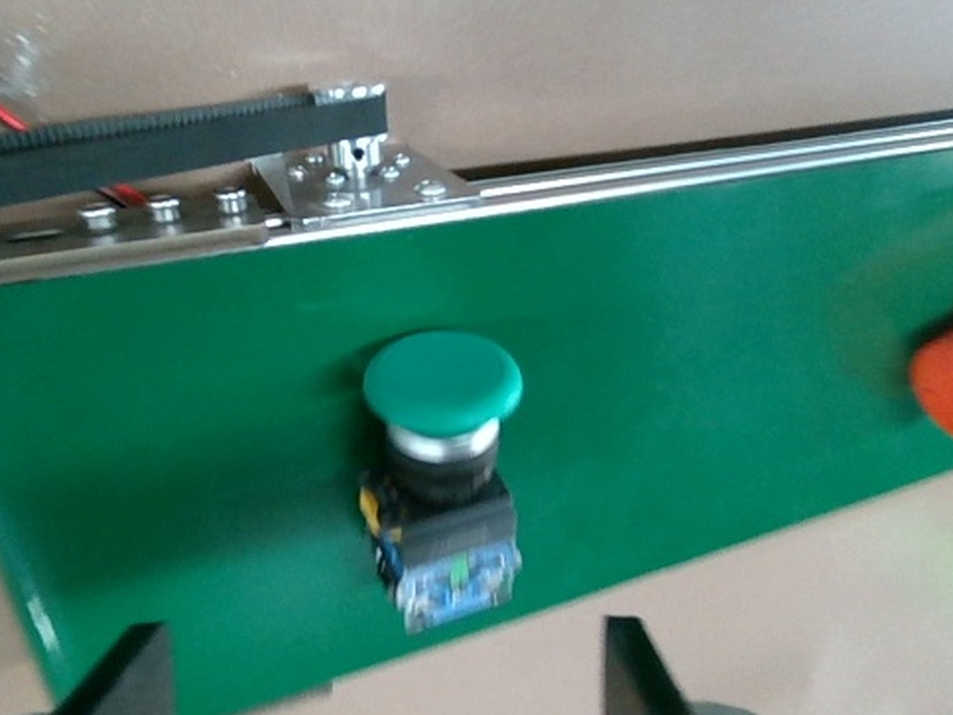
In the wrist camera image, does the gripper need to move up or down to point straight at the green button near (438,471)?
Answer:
up
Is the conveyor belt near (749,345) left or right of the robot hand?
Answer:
right
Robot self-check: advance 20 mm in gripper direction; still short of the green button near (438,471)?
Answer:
yes
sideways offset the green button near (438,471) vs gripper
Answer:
right by 10 mm
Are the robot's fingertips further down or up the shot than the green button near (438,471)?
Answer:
down
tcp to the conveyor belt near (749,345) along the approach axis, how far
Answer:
87 mm
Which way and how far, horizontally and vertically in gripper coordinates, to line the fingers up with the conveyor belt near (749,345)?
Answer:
right by 110 mm and up by 57 mm
